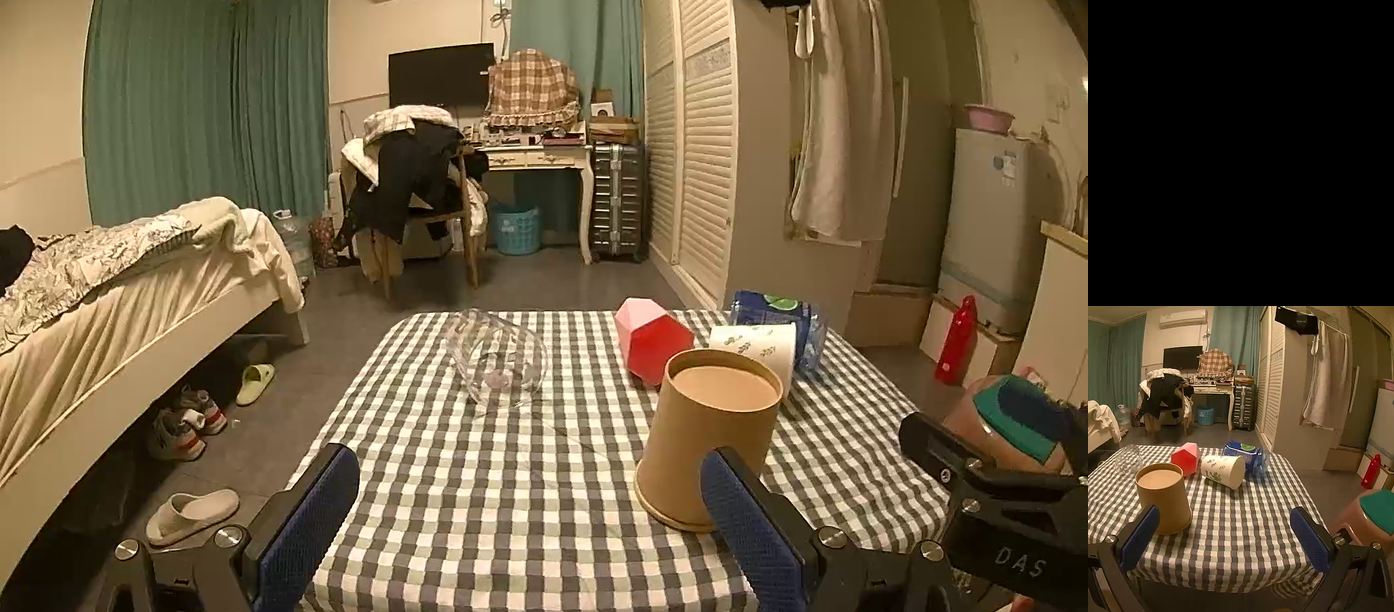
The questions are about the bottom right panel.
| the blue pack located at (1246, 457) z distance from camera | 1 foot |
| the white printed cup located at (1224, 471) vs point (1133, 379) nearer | the white printed cup located at (1224, 471) |
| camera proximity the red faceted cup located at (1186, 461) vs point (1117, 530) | point (1117, 530) |
